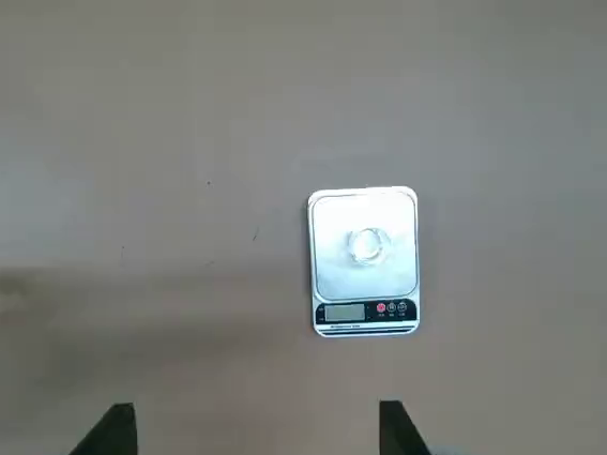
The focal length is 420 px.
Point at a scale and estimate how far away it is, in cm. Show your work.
Location: (362, 229)
Opposite edges: (362, 188), (366, 335)
Span in pixels = √((366 - 362)² + (335 - 188)²) = 147 px
True span ≈ 20.2 cm
Distance from the camera = focal length · true span / span in pixels = 420 · 20.2 / 147 = 57.7 cm
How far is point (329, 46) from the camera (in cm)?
55.9
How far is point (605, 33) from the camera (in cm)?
54.2
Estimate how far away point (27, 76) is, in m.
0.58
